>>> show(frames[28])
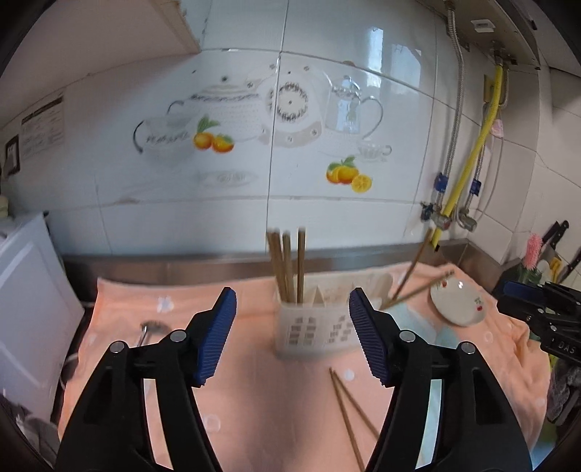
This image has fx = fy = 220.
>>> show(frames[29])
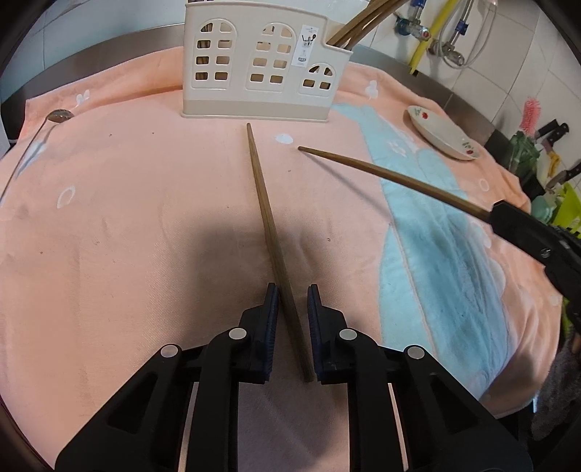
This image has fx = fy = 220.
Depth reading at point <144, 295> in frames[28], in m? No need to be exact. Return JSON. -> {"answer_m": 0.37}
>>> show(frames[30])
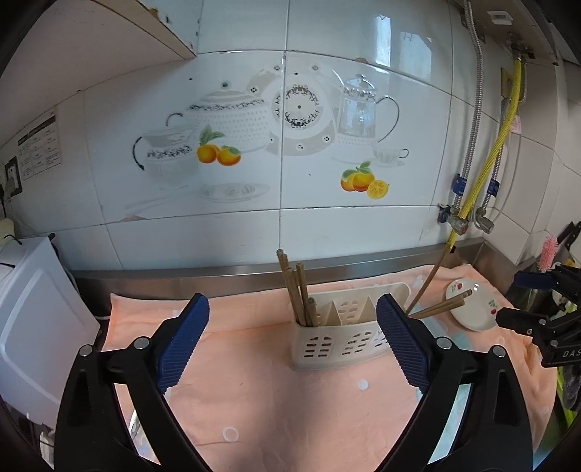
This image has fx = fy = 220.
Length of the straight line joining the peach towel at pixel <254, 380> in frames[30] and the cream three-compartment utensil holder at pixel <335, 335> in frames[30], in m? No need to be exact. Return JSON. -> {"answer_m": 0.17}
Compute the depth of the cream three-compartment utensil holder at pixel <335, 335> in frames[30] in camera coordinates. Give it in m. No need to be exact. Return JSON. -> {"answer_m": 0.28}
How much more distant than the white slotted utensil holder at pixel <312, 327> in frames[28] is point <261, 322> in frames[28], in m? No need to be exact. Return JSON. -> {"answer_m": 0.11}
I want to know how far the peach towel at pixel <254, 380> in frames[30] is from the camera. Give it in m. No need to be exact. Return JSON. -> {"answer_m": 0.32}
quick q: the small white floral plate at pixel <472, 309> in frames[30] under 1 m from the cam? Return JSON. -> {"answer": true}
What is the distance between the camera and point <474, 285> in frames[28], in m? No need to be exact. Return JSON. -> {"answer_m": 0.49}
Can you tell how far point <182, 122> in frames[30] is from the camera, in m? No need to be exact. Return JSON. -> {"answer_m": 0.26}
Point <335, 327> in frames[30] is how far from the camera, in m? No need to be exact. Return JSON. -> {"answer_m": 0.27}
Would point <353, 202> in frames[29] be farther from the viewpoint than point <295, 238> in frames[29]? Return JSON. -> {"answer": true}
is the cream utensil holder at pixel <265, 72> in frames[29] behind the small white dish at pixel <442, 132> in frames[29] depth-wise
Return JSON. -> {"answer": false}
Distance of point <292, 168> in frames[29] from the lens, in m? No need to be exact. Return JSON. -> {"answer_m": 0.20}
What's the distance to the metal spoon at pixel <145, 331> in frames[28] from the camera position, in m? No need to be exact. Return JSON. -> {"answer_m": 0.30}
